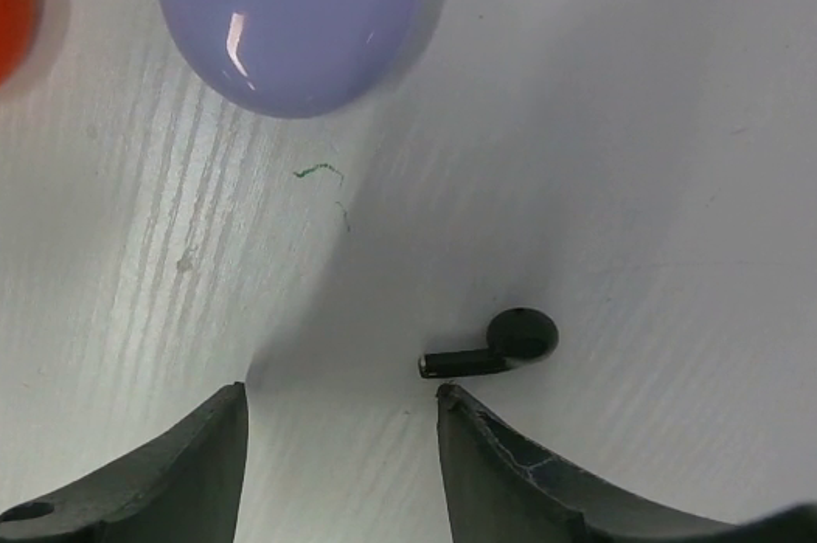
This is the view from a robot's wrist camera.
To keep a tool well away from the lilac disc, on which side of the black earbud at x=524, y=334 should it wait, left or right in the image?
right
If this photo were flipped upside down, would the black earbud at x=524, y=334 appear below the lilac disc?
no
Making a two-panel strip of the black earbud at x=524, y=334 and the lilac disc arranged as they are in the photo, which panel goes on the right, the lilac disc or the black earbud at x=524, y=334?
the black earbud
